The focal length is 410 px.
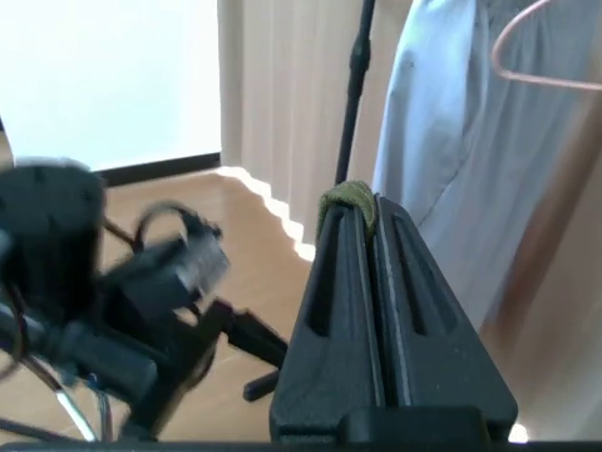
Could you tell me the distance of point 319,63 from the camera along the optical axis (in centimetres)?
93.6

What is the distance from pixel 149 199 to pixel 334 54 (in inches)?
42.85

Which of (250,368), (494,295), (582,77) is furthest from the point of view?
(250,368)

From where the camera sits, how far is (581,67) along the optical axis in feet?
1.753

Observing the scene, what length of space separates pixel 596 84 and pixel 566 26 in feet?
0.296

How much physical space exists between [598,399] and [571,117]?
0.484 metres

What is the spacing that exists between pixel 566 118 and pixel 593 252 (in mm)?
213

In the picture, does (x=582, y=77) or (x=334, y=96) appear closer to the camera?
(x=582, y=77)

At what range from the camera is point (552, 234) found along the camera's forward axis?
637mm

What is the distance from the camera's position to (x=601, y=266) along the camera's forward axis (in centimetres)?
58.9

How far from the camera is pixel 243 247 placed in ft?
4.664

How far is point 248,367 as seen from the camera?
1058mm

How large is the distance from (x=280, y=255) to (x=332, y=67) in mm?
676

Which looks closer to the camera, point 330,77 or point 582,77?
point 582,77

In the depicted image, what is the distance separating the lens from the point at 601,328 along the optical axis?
2.025ft

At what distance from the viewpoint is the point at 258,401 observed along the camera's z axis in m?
0.980

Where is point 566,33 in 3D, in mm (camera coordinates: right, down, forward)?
(368, -268, 529)

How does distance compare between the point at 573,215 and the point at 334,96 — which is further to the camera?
the point at 334,96

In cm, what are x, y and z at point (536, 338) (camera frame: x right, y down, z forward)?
(43.7, 20.9, 71.5)

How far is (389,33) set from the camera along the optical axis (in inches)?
30.62

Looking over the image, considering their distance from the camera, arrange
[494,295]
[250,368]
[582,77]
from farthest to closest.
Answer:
[250,368]
[494,295]
[582,77]

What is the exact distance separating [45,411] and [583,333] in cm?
117.9

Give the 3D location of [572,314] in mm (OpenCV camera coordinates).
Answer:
(461, 150, 648)
